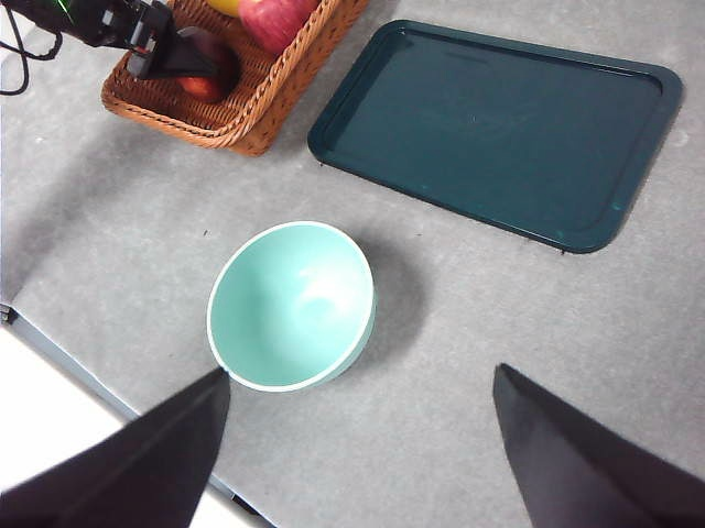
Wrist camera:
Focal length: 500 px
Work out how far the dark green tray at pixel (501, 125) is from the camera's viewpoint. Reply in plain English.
The distance from the camera to the dark green tray at pixel (501, 125) is 39.6 cm.
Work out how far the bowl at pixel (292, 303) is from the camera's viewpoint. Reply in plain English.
The distance from the camera to the bowl at pixel (292, 303) is 37.1 cm.
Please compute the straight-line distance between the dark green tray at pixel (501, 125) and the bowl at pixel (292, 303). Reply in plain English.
The dark green tray at pixel (501, 125) and the bowl at pixel (292, 303) are 21.6 cm apart.
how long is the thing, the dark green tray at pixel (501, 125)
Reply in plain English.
Measured end to end, the dark green tray at pixel (501, 125) is approximately 27.0 cm.
